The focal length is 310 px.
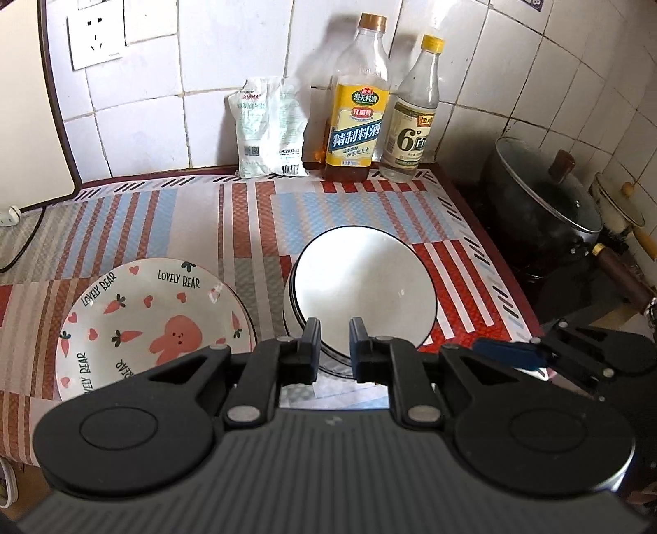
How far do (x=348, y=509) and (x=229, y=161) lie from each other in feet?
1.66

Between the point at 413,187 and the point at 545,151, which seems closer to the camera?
the point at 413,187

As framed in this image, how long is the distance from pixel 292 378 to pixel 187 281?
0.22 m

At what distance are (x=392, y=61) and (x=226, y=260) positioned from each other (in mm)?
374

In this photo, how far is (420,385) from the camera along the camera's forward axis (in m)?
0.07

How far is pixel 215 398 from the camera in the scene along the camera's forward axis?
0.07 metres

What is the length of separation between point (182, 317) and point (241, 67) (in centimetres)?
33.3

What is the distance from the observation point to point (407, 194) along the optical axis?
0.48 meters

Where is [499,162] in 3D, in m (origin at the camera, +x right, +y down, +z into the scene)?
(0.274, -0.165, 0.418)

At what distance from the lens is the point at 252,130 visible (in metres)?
0.40

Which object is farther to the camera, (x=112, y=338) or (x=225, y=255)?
(x=225, y=255)

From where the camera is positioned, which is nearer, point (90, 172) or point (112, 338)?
point (112, 338)

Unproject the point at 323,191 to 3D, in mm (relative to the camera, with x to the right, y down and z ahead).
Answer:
(-8, -113, 451)

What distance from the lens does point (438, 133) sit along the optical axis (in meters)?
0.51

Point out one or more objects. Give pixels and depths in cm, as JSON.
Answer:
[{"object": "dark lidded pot", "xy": [546, 197], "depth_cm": 38.6}, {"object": "striped counter mat", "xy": [369, 204], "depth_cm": 44.8}, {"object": "white bag", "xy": [267, 131], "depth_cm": 40.0}]

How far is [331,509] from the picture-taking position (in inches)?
1.45

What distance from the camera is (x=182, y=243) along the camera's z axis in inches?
14.00

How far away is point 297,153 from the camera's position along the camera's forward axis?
42.8 centimetres
